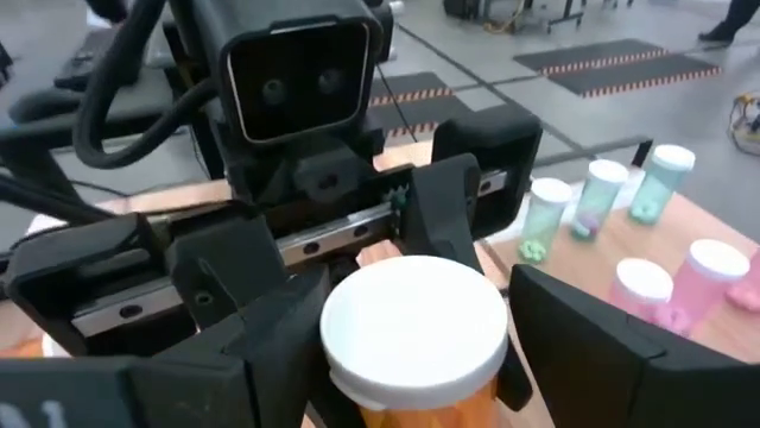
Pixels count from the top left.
- If a laser pointer's dot moved from the white cap at (412, 325) to the bottle at (671, 164) on a screen displaying this picture, would it travel right or left?
- right
- Rebuilding this photo as paper cutout layers, should the bottle at (671, 164) be placed in front of the white cap at (412, 325)?
- no
- Should a centred tool travel away from or towards the left side of the frame to grab the bottle at (671, 164)?
- away from
